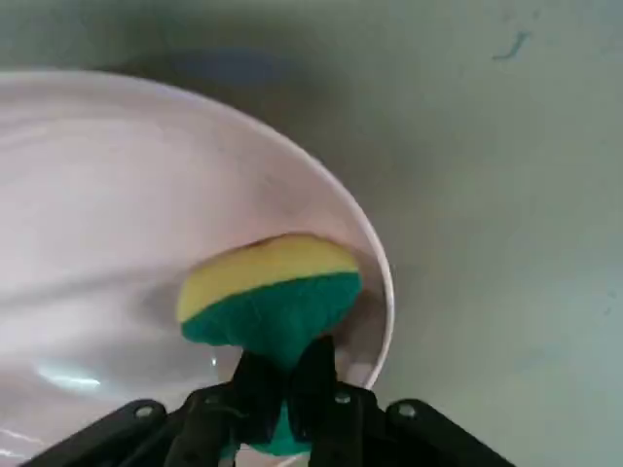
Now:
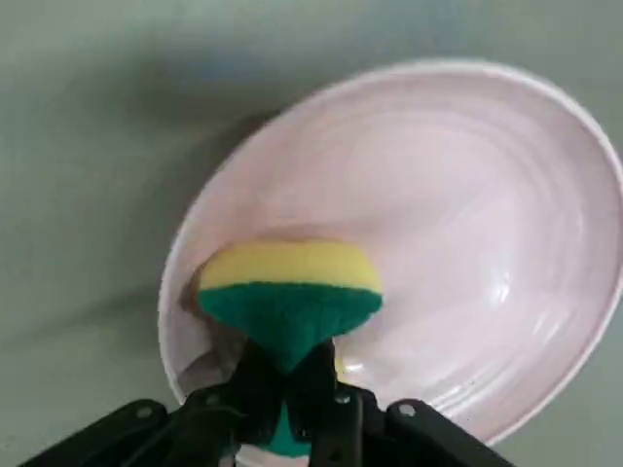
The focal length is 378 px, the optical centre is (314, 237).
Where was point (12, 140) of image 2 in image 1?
out of view
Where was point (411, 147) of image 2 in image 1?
[138, 165]
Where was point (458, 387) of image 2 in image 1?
hidden
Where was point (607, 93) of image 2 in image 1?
[392, 133]
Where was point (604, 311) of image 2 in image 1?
[372, 367]
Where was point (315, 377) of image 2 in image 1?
on the gripper
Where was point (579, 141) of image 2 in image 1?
[323, 187]
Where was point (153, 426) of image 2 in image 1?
on the gripper
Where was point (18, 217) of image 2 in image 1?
out of view
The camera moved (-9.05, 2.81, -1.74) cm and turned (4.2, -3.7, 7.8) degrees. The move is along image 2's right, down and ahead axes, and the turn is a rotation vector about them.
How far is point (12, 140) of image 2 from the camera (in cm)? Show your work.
Match in image 1: out of view, so can't triangulate
Estimated depth ≈ 12.5 cm
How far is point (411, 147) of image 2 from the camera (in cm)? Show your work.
Match in image 1: (138, 165)
Lens distortion: small
With the camera's turn undone = (138, 165) rotated by (-4.2, 3.7, -7.8) degrees = (162, 217)
Disparity in x = 162 − 411 = -249 px
Pixels from centre = 162 − 314 = -152 px
Depth = (focal length × move right − pixels from centre × move ahead) ÷ disparity = (378 × (-9.05) − (-152) × (-1.74)) ÷ (-249) = (-3420.9 − 264.48) ÷ (-249) = -3685.38 ÷ (-249) = 14.8 cm
